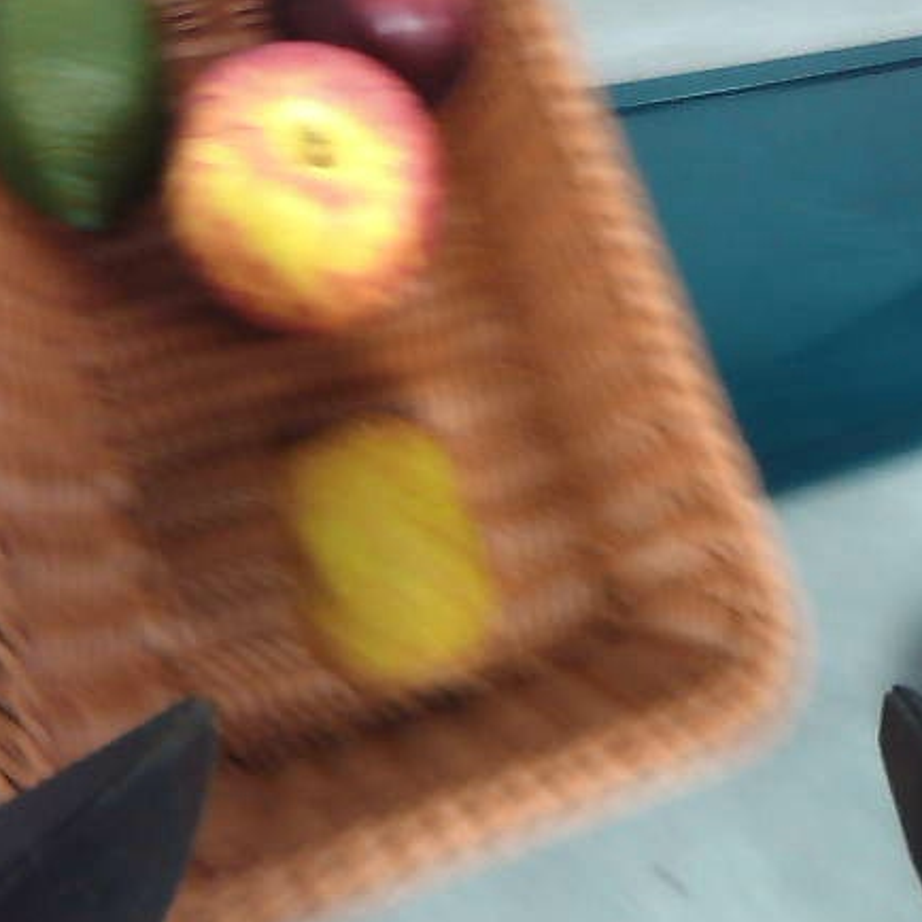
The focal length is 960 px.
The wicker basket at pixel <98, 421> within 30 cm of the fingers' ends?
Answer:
Yes.
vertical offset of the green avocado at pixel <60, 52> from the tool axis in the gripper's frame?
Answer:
Up 8.9 cm.
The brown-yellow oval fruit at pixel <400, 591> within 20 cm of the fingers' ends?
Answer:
Yes.
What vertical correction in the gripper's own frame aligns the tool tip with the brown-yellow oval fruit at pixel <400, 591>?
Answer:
Down 3.9 cm.
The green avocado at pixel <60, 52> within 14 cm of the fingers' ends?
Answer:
No.
